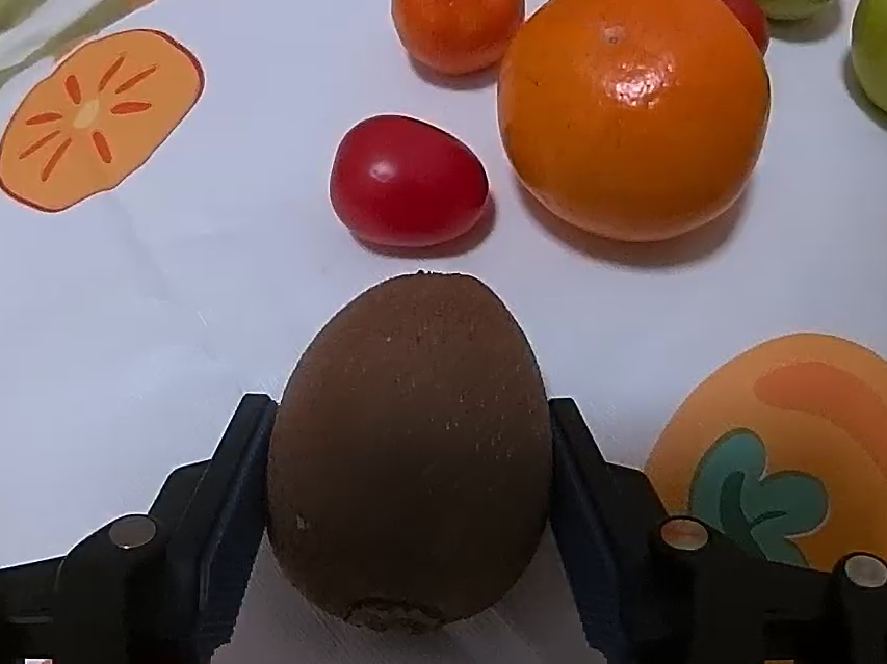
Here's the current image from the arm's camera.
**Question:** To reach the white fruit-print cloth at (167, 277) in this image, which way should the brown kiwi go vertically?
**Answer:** Up

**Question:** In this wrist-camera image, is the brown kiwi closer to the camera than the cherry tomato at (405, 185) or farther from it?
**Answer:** Closer

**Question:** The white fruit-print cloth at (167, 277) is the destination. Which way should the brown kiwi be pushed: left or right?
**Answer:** Left

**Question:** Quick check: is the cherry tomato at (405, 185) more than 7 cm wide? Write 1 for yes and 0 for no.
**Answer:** 0

